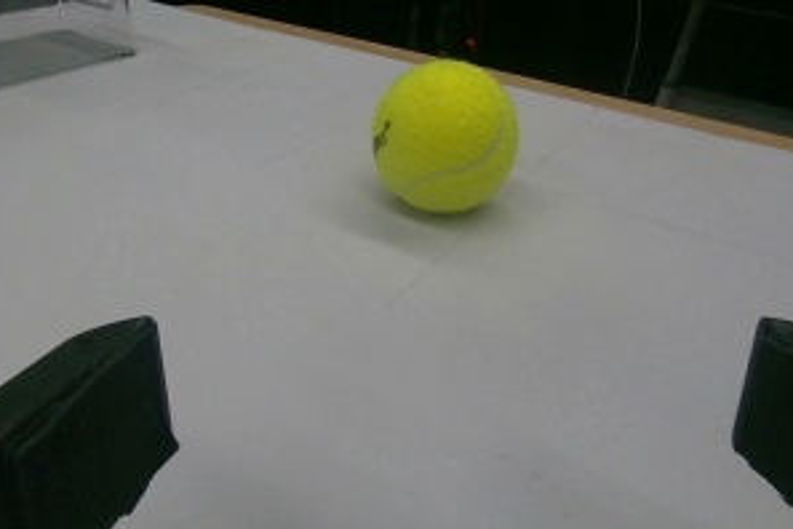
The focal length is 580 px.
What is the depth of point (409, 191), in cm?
25.3
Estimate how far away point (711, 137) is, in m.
0.384
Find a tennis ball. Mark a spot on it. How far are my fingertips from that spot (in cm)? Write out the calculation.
Where the fingertips would meet: at (448, 354), depth ≈ 11.2 cm
Tennis ball: at (444, 126), depth ≈ 23.2 cm
Ahead = object depth - fingertip depth = 23.2 - 11.2 = 12.0 cm
Right of the fingertips ≈ 0.8 cm
Down from the fingertips ≈ -8.4 cm
Straight-line distance = √(ahead² + right² + down²) = √(12.0² + 0.8² + (-8.4)²) = 14.7 cm
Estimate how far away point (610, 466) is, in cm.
16.8
